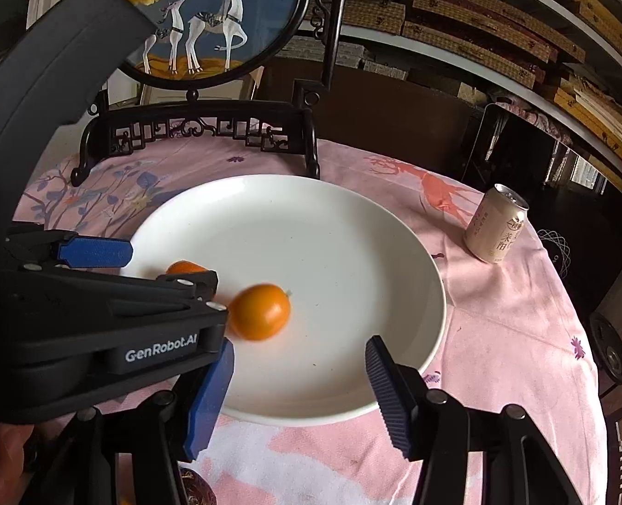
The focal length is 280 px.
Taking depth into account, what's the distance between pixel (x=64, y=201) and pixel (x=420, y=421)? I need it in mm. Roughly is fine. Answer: About 462 millimeters
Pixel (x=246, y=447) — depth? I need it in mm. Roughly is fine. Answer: About 133 millimeters
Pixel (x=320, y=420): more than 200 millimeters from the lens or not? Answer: Nope
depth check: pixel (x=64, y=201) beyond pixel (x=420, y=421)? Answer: Yep
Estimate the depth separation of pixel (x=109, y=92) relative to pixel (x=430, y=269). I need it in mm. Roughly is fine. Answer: About 697 millimeters
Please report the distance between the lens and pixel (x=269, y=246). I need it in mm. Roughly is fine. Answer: About 263 millimeters
